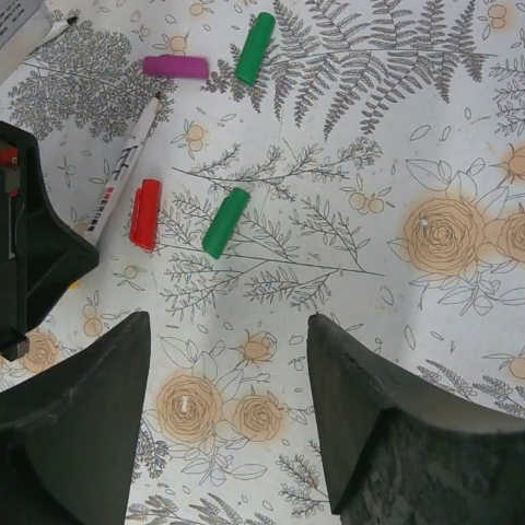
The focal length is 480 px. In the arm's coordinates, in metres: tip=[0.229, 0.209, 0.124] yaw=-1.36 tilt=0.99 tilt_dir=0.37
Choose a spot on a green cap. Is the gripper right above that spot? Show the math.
Green cap: at (231, 210)
Where the gripper would land: (283, 317)
Error right in the image ~ -0.028 m
Error up in the image ~ 0.061 m
Image right, in the arm's axes = (cos(yaw), sin(yaw)) = (cos(-1.36), sin(-1.36)) = (0.209, -0.978)
Image up, in the arm's axes = (-sin(yaw), cos(yaw)) = (0.978, 0.209)
Move = error right * image right + error up * image up = -0.028 * (0.209, -0.978) + 0.061 * (0.978, 0.209) = (0.054, 0.040) m
Goal = tip + move = (0.229, 0.209) + (0.054, 0.040) = (0.283, 0.249) m
Length of the move = sqrt(0.054**2 + 0.040**2) = 0.067 m
Lined up (within 0.02 m)? 0.067 >= 0.02, so no
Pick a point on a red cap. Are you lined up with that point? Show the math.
Red cap: at (143, 223)
Where the gripper would land: (283, 317)
Error right in the image ~ -0.081 m
Error up in the image ~ 0.055 m
Image right, in the arm's axes = (cos(yaw), sin(yaw)) = (cos(-1.36), sin(-1.36)) = (0.209, -0.978)
Image up, in the arm's axes = (-sin(yaw), cos(yaw)) = (0.978, 0.209)
Move = error right * image right + error up * image up = -0.081 * (0.209, -0.978) + 0.055 * (0.978, 0.209) = (0.037, 0.091) m
Goal = tip + move = (0.229, 0.209) + (0.037, 0.091) = (0.266, 0.300) m
Length of the move = sqrt(0.037**2 + 0.091**2) = 0.098 m
Lined up (within 0.02 m)? 0.098 >= 0.02, so no
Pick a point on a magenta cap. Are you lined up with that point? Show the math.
Magenta cap: at (173, 66)
Where the gripper would land: (283, 317)
Error right in the image ~ -0.064 m
Error up in the image ~ 0.152 m
Image right, in the arm's axes = (cos(yaw), sin(yaw)) = (cos(-1.36), sin(-1.36)) = (0.209, -0.978)
Image up, in the arm's axes = (-sin(yaw), cos(yaw)) = (0.978, 0.209)
Move = error right * image right + error up * image up = -0.064 * (0.209, -0.978) + 0.152 * (0.978, 0.209) = (0.135, 0.094) m
Goal = tip + move = (0.229, 0.209) + (0.135, 0.094) = (0.364, 0.303) m
Length of the move = sqrt(0.135**2 + 0.094**2) = 0.165 m
Lined up (within 0.02 m)? 0.165 >= 0.02, so no
